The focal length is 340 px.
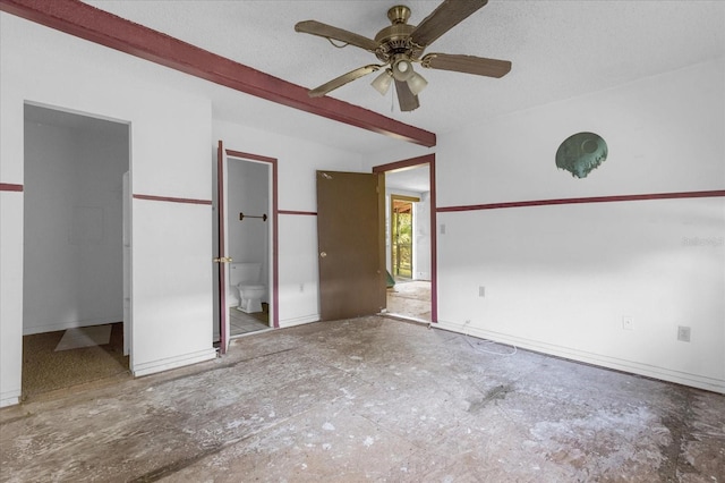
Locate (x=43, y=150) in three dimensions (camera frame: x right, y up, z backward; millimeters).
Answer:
(-3776, 1080, -3994)

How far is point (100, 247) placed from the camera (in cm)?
435

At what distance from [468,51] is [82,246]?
4.86 meters

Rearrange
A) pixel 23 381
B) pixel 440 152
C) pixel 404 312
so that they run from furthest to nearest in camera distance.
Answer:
pixel 404 312 > pixel 440 152 > pixel 23 381

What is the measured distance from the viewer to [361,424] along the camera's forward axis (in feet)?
6.76

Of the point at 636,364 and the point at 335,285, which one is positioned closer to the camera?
the point at 636,364

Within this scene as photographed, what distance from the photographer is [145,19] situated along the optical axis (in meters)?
2.02

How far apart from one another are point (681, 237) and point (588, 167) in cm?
89

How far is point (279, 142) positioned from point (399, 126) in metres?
1.52

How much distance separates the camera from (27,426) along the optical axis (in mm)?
2025

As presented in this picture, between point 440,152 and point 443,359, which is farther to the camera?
point 440,152

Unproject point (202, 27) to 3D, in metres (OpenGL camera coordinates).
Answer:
(-1.00, 1.33, -2.10)

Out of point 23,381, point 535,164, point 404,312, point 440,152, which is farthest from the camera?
point 404,312

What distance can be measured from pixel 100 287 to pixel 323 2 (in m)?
4.44

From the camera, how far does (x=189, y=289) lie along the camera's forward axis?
303 centimetres

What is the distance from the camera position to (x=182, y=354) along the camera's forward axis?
2971 mm

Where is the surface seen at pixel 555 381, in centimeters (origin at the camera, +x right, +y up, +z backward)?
(153, -111, -267)

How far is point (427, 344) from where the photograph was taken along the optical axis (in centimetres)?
359

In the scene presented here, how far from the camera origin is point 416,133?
3.99 m

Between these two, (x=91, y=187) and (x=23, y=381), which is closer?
(x=23, y=381)

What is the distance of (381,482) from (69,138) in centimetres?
511

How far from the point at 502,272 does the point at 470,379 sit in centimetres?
138

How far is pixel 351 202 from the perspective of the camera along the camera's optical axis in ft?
15.6
